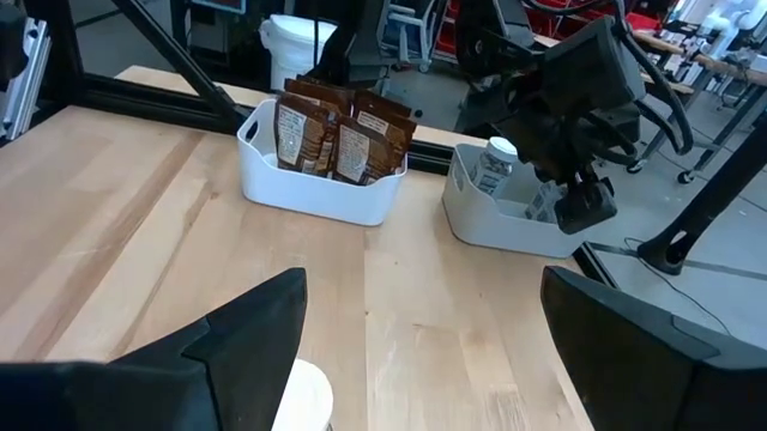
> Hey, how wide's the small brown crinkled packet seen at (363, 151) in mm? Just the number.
70
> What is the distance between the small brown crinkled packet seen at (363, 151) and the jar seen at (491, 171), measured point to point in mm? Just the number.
177
